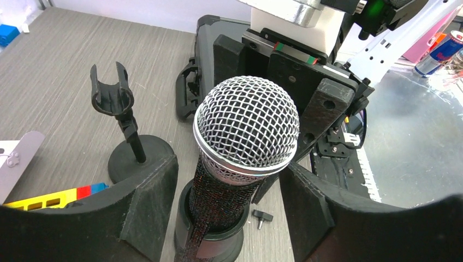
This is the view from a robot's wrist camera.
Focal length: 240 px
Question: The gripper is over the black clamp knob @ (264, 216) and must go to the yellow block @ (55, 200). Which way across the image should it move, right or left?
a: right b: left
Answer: b: left

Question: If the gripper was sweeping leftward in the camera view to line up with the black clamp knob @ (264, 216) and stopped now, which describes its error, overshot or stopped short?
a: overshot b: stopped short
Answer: a: overshot

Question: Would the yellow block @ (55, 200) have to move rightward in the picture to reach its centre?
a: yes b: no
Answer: a: yes

